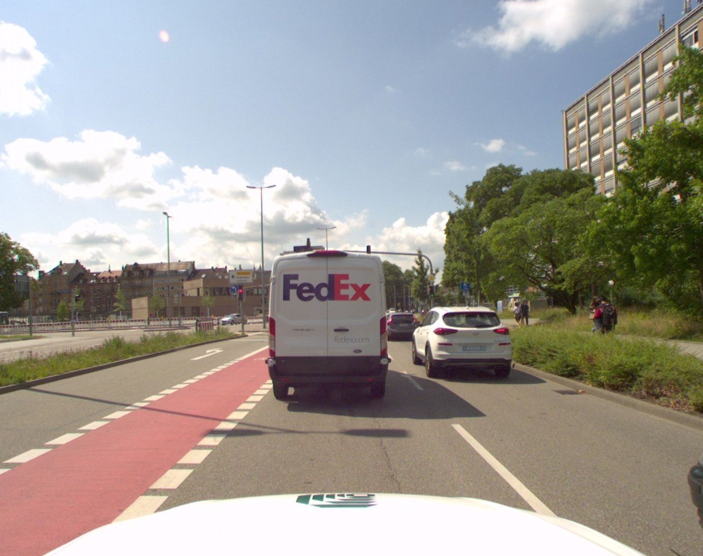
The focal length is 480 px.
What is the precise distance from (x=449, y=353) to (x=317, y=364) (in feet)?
13.1

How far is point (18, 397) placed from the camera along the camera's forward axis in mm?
8427

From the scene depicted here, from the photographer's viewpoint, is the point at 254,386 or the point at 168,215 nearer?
the point at 254,386

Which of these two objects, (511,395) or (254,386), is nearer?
(511,395)

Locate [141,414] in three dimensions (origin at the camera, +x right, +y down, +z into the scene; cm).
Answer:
(-317, 203, 701)

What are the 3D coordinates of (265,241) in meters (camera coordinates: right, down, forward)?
(-6.14, -2.45, 34.05)

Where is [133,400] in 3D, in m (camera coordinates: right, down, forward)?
(-3.88, 2.14, 8.28)

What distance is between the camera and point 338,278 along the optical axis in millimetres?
7823

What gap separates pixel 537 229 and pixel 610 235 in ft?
57.1

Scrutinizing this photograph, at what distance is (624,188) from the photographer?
61.7 ft

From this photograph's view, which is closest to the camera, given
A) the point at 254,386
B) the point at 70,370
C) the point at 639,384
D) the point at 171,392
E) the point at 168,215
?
the point at 639,384

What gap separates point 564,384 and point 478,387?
1738mm

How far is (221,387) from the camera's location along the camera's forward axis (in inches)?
380

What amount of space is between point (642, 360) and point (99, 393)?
32.9 feet

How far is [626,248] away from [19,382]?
63.5 feet

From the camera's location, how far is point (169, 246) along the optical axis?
5256 cm

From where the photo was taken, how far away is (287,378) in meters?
7.56

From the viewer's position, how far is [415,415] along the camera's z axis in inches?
276

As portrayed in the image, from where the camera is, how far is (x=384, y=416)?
6.96 meters

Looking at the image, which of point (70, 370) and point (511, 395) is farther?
point (70, 370)

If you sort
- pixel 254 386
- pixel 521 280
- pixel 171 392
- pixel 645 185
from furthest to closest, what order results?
pixel 521 280 → pixel 645 185 → pixel 254 386 → pixel 171 392

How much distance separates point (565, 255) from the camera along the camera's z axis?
30.0m

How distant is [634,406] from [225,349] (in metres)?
14.8
